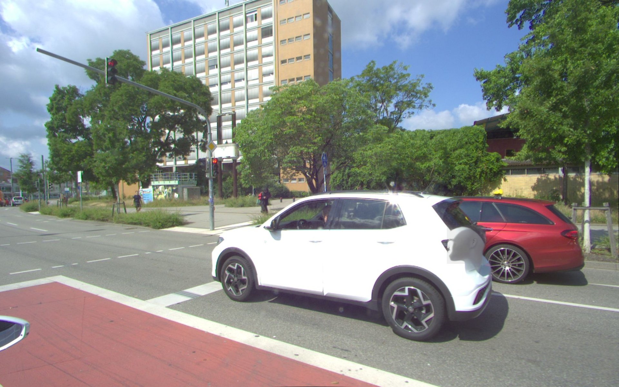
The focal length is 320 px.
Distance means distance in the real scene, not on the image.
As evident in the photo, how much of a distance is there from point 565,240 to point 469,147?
2160cm

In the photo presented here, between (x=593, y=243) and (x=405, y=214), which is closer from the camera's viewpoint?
(x=405, y=214)

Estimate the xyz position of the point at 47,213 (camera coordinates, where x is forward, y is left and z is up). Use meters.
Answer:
(27.70, 22.93, -1.21)

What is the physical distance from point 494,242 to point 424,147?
53.4 ft

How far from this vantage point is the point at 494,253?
5.65m

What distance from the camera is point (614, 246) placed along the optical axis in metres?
6.92

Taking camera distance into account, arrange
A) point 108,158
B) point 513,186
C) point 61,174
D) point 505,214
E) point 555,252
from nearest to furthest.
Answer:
1. point 555,252
2. point 505,214
3. point 108,158
4. point 513,186
5. point 61,174

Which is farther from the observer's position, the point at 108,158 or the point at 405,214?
the point at 108,158

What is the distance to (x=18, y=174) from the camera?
3868 cm

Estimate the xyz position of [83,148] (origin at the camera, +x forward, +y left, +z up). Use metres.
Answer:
(39.55, 28.31, 6.15)

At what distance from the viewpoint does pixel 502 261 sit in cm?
550

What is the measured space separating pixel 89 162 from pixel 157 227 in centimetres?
3213

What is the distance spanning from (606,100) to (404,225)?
21.8 ft

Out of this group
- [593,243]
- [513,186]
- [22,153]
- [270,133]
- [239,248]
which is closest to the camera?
[239,248]

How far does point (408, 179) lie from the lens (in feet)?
69.3

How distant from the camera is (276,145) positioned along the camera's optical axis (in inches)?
665

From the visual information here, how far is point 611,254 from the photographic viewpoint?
7.13 metres

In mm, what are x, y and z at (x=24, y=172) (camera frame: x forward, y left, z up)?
(39177, 35252, 3266)

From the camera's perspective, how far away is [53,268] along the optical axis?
6928mm

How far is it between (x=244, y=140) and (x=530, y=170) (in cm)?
2121

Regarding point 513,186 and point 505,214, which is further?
point 513,186

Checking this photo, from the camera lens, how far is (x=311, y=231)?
4378mm

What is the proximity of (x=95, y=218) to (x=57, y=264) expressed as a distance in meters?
16.2
